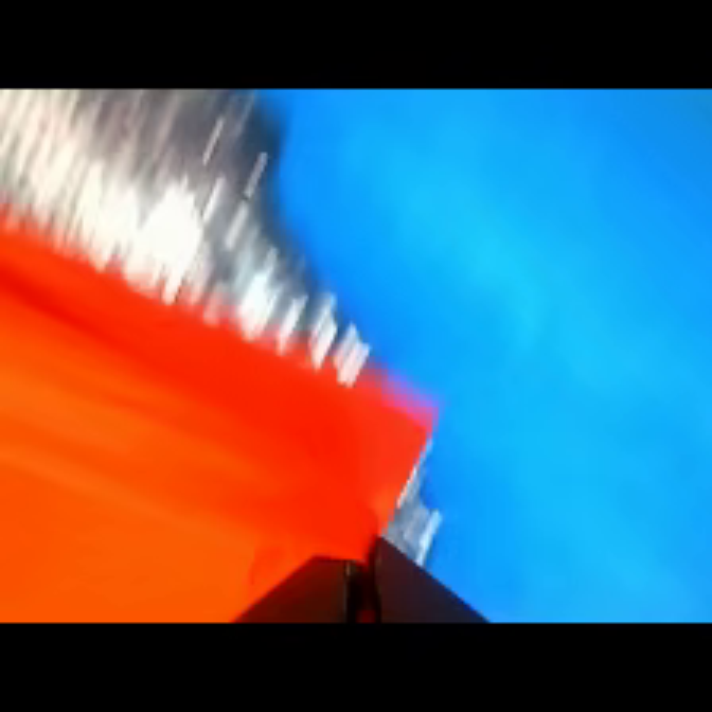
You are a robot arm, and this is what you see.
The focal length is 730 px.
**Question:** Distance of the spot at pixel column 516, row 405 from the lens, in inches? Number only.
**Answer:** 11.3

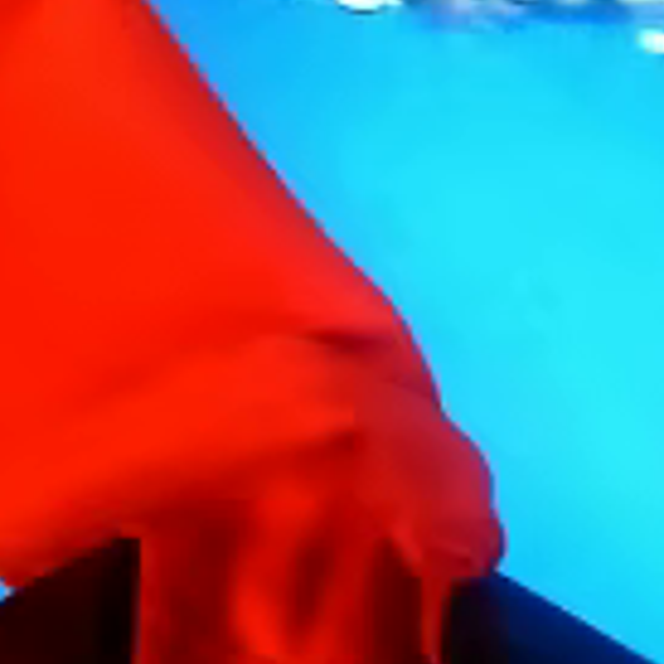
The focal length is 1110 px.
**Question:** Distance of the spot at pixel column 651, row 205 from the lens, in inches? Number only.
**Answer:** 6.2

